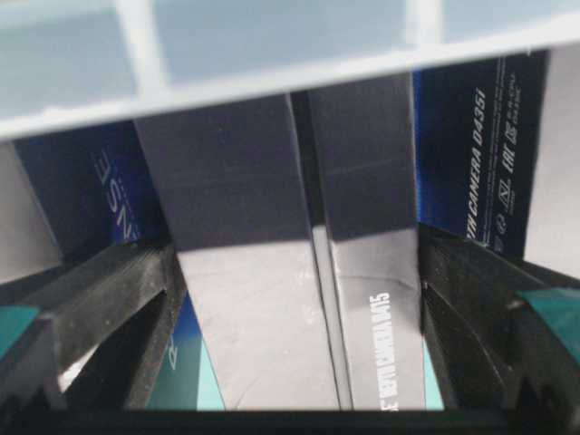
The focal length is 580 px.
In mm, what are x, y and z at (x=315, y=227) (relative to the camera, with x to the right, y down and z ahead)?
(8, 3, 132)

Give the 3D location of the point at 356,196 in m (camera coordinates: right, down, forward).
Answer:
(0.016, -0.004, 0.124)

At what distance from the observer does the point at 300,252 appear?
0.130 m

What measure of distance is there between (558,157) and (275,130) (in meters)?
0.059

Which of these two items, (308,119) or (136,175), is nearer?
(308,119)

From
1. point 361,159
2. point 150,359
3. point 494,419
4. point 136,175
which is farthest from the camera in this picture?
point 136,175

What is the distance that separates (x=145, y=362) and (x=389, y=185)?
70mm

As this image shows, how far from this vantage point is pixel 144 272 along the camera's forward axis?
133 mm

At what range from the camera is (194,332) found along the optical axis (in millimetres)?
242

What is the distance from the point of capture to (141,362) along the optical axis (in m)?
0.135

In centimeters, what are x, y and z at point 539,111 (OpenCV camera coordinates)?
(5.2, -2.0, 11.5)

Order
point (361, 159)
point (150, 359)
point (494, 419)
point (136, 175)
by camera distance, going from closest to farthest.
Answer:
point (494, 419) < point (361, 159) < point (150, 359) < point (136, 175)

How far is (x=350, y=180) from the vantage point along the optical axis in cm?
12.2

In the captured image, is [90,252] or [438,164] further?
[438,164]

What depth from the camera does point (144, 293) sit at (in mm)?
134

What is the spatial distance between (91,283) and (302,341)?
56 mm

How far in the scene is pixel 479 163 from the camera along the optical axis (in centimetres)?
15.1

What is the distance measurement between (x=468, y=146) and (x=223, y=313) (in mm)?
80

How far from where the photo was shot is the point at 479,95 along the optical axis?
0.477 feet

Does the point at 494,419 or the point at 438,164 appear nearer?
the point at 494,419

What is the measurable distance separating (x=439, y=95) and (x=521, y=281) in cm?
9.1

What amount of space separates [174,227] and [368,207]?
42mm

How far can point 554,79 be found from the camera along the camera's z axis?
0.111m
